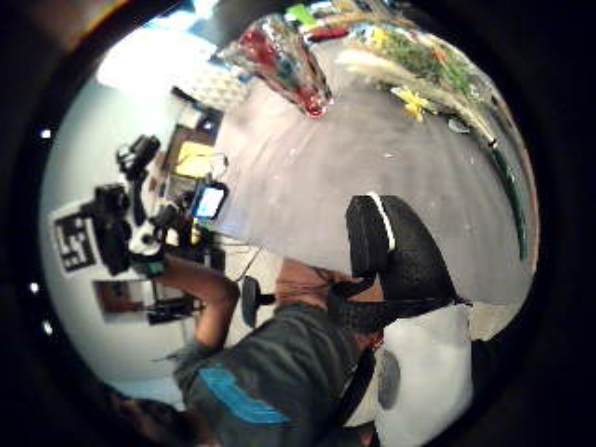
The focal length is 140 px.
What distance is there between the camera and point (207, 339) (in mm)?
303

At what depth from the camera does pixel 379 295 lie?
1.107ft

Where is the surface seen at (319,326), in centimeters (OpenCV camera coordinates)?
(8.6, 25.6, 34.5)

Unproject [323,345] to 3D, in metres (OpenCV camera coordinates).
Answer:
(0.087, 0.280, 0.295)

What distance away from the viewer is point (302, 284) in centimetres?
47.3

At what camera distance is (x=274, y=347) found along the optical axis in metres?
0.280

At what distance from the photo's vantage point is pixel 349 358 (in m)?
0.288

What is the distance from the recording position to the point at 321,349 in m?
0.285

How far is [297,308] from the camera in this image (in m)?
0.423

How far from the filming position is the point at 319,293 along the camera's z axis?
431 millimetres

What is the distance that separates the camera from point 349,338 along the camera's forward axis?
33.6cm
